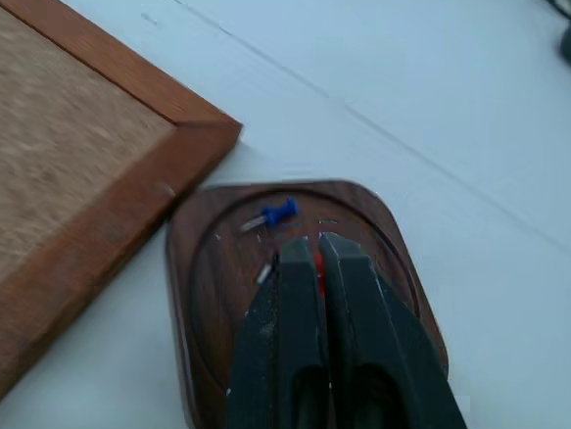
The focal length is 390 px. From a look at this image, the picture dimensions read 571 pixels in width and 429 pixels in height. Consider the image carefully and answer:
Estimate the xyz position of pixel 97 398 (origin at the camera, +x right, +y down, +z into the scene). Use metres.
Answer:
(-0.052, 0.050, 0.104)

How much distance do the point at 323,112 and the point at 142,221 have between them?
0.392ft

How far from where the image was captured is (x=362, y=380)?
2.40 inches

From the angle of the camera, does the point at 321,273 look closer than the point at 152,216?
Yes

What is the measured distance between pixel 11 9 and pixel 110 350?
0.142m

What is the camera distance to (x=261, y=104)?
189mm

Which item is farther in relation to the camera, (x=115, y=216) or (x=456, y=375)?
(x=456, y=375)

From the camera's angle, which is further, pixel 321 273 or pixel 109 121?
pixel 109 121

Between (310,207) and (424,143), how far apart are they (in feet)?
0.349

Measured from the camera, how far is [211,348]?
0.375 feet

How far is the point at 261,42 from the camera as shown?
0.215m

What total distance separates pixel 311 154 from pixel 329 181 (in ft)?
0.093

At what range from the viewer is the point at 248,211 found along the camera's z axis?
0.141 m

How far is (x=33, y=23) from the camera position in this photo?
15.0 centimetres

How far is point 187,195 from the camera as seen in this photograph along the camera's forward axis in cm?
14.2

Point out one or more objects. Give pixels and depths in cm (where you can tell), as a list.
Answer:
- blue pushpin (277, 214): 14.3 cm
- tray (214, 266): 12.7 cm
- red pushpin (318, 266)

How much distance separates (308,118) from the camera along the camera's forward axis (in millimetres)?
197

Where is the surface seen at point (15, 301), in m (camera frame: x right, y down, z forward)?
(-0.072, 0.023, 0.101)
